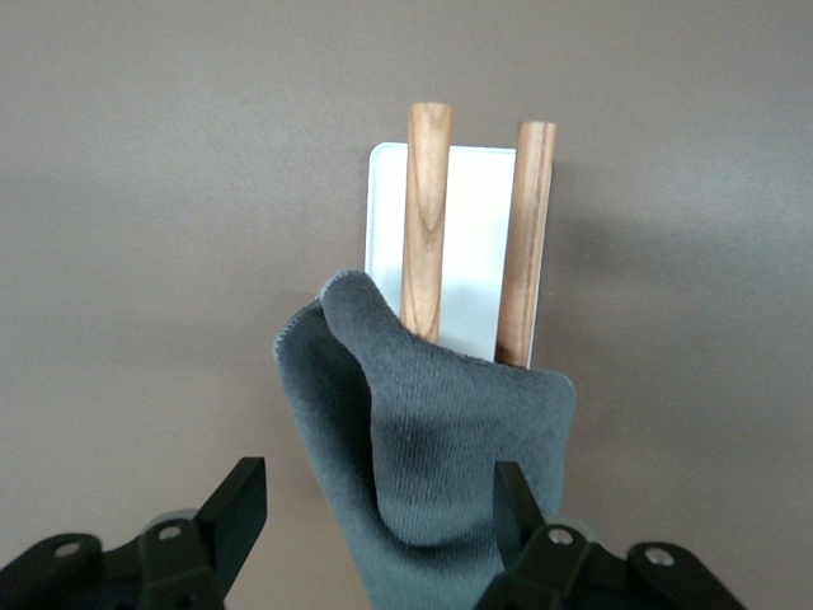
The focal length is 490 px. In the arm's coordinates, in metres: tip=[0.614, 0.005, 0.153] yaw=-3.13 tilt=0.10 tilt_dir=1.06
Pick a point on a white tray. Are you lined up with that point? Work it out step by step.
White tray: pixel (478, 228)
Where the gripper would land: (385, 469)
Gap right in the picture ≈ 0.046 m
Gap up in the picture ≈ 0.086 m
Picture right, in the arm's axes = (cos(yaw), sin(yaw)) = (cos(-3.13), sin(-3.13)) = (-1.000, -0.012)
Picture up, in the arm's axes = (-sin(yaw), cos(yaw)) = (0.012, -1.000)
Move = gap right × picture right + gap up × picture up = 0.046 × (-1.000, -0.012) + 0.086 × (0.012, -1.000) = (-0.045, -0.087) m
Target = tip + move = (0.614, 0.005) + (-0.045, -0.087) = (0.569, -0.082) m
Distance to move = √((-0.045)² + (-0.087)²) = 0.098 m
Lined up (within 0.02 m)? 0.098 ≥ 0.02, so no
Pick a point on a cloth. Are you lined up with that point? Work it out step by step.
Cloth: pixel (432, 432)
Where the gripper would land: (385, 469)
Gap right in the picture ≈ 0.018 m
Gap up in the picture ≈ 0.016 m
Picture right, in the arm's axes = (cos(yaw), sin(yaw)) = (cos(-3.13), sin(-3.13)) = (-1.000, -0.012)
Picture up, in the arm's axes = (-sin(yaw), cos(yaw)) = (0.012, -1.000)
Move = gap right × picture right + gap up × picture up = 0.018 × (-1.000, -0.012) + 0.016 × (0.012, -1.000) = (-0.018, -0.016) m
Target = tip + move = (0.614, 0.005) + (-0.018, -0.016) = (0.596, -0.011) m
Distance to move = √((-0.018)² + (-0.016)²) = 0.024 m
Lined up (within 0.02 m)? 0.024 ≥ 0.02, so no
